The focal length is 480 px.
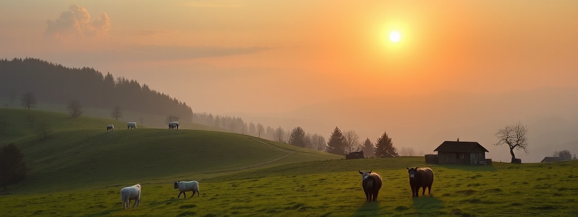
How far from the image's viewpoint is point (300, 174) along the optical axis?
229 feet

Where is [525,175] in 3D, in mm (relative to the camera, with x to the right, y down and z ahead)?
(24801, 7023, 50625)

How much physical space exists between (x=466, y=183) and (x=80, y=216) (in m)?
33.8

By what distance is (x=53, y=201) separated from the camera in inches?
2088

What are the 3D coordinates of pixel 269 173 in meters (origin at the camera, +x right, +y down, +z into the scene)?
(-3.02, 10.01, 74.69)

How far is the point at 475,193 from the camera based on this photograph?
3678 cm

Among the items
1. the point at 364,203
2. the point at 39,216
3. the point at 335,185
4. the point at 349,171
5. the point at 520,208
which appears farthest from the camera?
the point at 349,171

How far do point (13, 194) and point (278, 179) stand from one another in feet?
153

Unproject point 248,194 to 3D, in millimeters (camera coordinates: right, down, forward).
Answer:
(-3992, 8341, 47031)

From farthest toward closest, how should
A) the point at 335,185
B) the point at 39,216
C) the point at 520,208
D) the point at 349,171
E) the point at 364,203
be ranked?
1. the point at 349,171
2. the point at 335,185
3. the point at 39,216
4. the point at 364,203
5. the point at 520,208

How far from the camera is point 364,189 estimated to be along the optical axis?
35719 millimetres

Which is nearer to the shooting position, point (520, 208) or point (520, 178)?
point (520, 208)

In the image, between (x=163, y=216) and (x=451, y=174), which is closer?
(x=163, y=216)

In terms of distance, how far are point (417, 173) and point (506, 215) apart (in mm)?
8905

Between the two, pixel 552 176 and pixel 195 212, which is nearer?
pixel 195 212

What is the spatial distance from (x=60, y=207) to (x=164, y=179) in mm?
33200

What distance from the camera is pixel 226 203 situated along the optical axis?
40.5 metres

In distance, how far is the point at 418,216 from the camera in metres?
29.0

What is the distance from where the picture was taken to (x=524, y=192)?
3562cm

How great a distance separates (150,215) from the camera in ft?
120

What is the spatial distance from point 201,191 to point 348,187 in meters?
16.3

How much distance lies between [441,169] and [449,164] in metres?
13.6

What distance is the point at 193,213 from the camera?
36531mm
